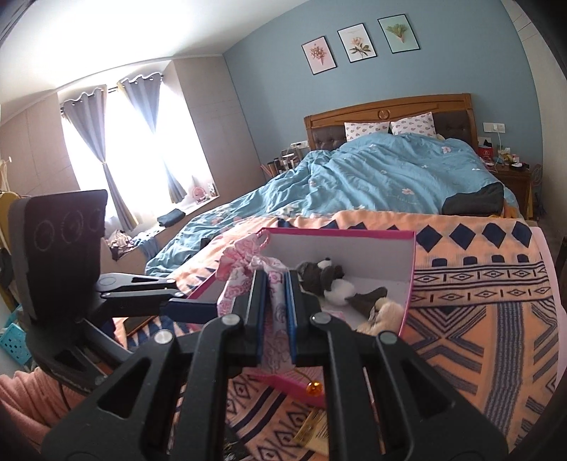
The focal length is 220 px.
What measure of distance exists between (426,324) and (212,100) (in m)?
2.816

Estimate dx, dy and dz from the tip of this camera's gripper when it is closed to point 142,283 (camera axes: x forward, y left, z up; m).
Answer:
(0.020, 0.109, -0.013)

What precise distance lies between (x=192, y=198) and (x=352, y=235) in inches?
96.96

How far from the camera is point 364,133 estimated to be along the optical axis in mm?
1652

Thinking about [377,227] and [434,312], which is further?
[377,227]

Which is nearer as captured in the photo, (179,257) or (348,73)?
(179,257)

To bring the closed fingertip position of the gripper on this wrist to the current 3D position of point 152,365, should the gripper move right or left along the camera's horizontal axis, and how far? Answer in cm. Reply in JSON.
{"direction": "left", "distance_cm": 4.1}

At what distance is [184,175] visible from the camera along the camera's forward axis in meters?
2.424

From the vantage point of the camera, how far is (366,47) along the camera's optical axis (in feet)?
4.535

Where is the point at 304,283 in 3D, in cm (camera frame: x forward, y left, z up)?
(33.5, -4.8, -9.6)

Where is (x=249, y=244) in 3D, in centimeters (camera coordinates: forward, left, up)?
(14.3, 1.7, -1.4)

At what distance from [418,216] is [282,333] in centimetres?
45.5

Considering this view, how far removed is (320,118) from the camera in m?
2.065

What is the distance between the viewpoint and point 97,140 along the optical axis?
1.582 metres

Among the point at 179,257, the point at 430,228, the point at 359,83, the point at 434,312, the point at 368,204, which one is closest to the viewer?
the point at 434,312

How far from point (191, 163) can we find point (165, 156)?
362 millimetres

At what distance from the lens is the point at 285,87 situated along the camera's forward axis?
213.7 centimetres

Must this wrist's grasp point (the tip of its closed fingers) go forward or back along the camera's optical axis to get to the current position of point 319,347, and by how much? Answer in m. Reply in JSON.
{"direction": "back", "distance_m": 0.060}

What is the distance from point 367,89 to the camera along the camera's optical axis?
1.642m

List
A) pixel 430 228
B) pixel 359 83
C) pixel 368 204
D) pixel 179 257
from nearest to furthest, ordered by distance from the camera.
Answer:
pixel 430 228 → pixel 368 204 → pixel 179 257 → pixel 359 83

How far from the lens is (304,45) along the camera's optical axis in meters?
1.701

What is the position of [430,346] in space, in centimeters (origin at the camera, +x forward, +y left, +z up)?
(19.1, -19.9, -15.9)

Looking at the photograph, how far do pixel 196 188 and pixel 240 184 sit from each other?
569 mm

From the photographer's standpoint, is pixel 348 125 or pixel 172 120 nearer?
pixel 348 125

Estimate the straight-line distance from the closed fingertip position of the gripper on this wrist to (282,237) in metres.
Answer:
0.278

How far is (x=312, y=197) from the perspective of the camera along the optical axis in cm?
99.0

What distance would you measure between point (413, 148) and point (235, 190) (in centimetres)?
206.4
